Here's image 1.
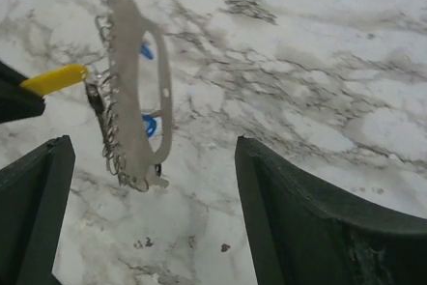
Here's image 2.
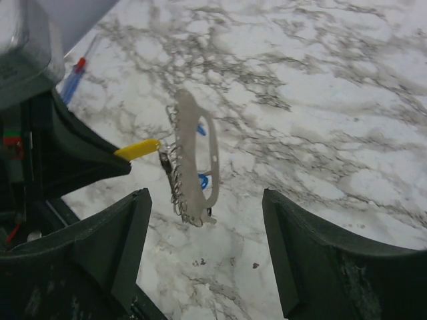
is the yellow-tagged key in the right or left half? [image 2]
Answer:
left
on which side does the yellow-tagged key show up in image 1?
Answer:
left
